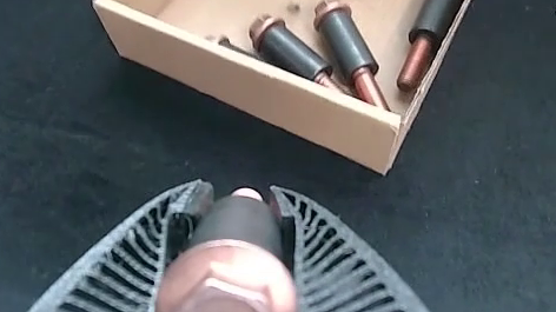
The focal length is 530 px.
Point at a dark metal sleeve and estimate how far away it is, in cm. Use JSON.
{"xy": [337, 27], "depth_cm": 27.4}
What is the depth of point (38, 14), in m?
0.33
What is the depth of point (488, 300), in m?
0.21
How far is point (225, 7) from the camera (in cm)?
31.6
